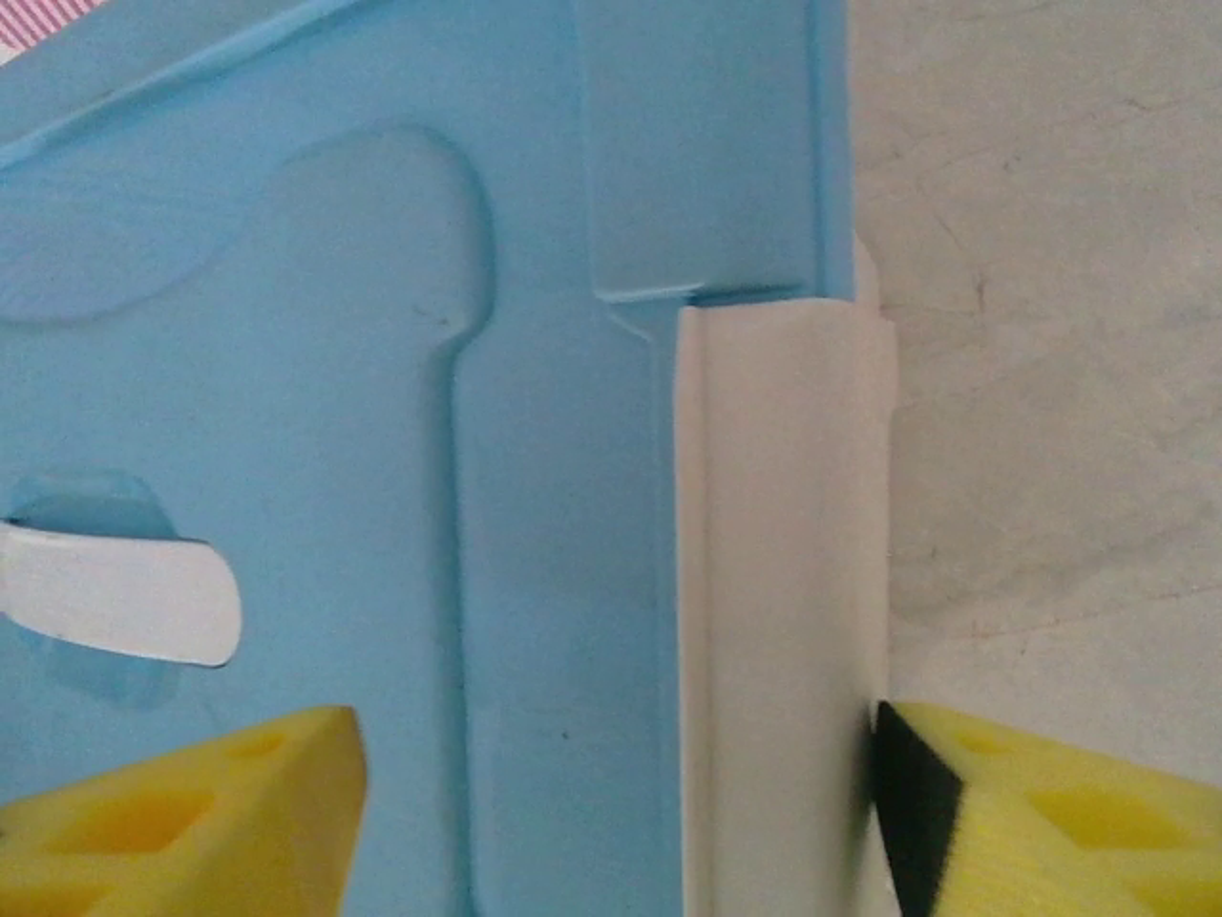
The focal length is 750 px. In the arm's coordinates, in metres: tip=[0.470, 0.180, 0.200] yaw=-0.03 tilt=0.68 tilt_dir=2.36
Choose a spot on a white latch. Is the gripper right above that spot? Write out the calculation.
White latch: at (774, 575)
Going straight down, the gripper lands at: (885, 558)
Error right in the image ≈ 0.018 m, after correcting for the viewing angle (in raw pixels, the point is left of the landing spot)
Error up in the image ≈ 0.022 m, after correcting for the viewing angle (in raw pixels, the point is below the landing spot)
Image right, in the arm's axes = (cos(yaw), sin(yaw)) = (cos(-0.03), sin(-0.03)) = (1.000, -0.030)
Image up, in the arm's axes = (-sin(yaw), cos(yaw)) = (0.030, 1.000)
Move = error right × image right + error up × image up = 0.018 × (1.000, -0.030) + 0.022 × (0.030, 1.000) = (0.019, 0.021) m
Target = tip + move = (0.470, 0.180) + (0.019, 0.021) = (0.489, 0.201) m
Distance to move = √(0.019² + 0.021²) = 0.028 m
Lined up (within 0.02 m)? 0.028 ≥ 0.02, so no
